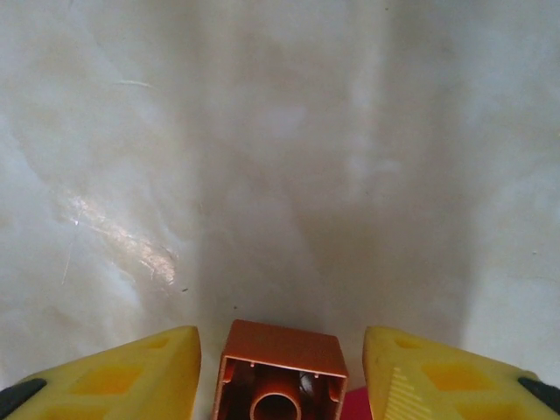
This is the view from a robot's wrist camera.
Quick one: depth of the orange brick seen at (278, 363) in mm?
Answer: 84
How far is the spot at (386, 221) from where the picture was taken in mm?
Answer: 102
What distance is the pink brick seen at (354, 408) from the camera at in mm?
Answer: 109
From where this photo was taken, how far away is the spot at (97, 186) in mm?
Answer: 102
